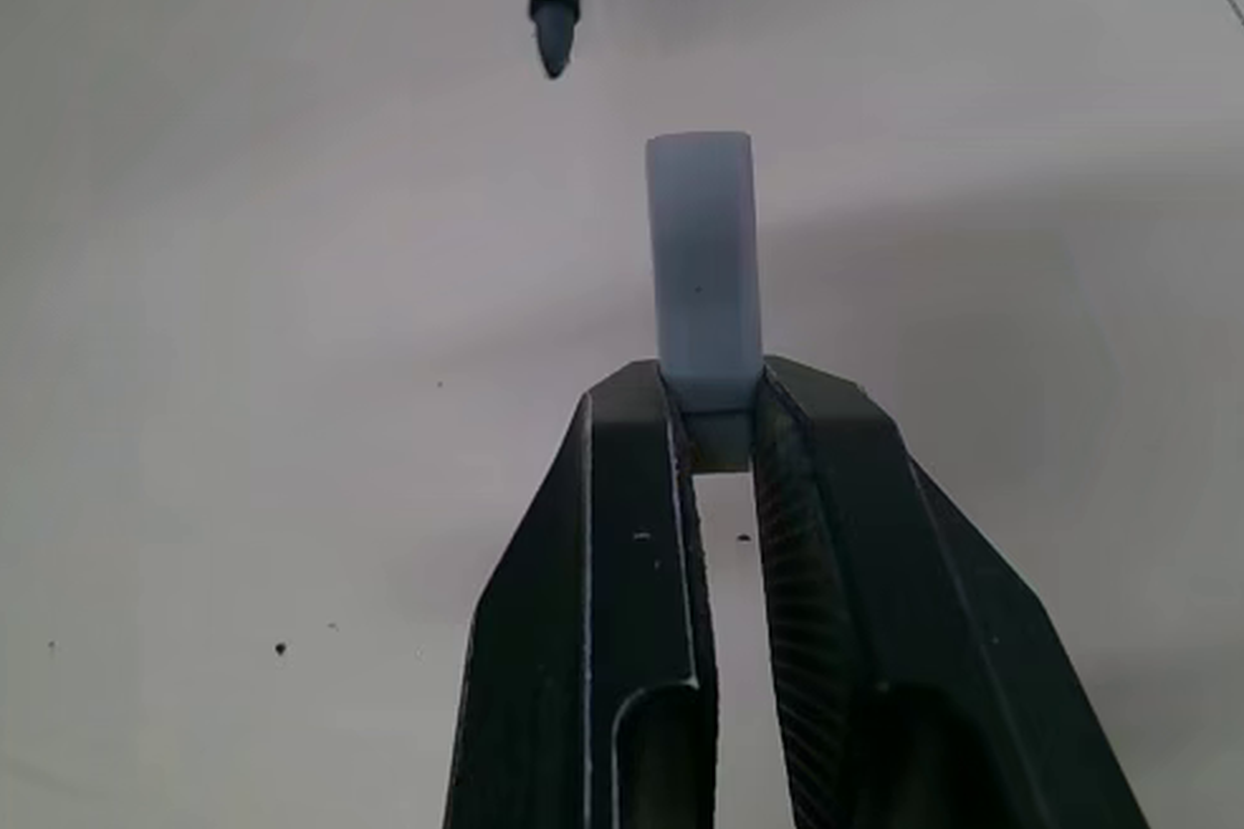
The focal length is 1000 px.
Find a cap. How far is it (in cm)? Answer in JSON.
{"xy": [704, 289], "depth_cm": 9.3}
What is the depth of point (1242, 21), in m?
0.227
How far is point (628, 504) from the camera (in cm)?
7.1
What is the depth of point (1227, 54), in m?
0.222
